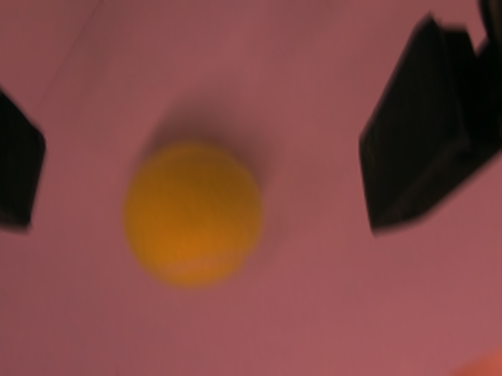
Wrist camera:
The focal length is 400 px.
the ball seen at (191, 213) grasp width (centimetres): 6.3
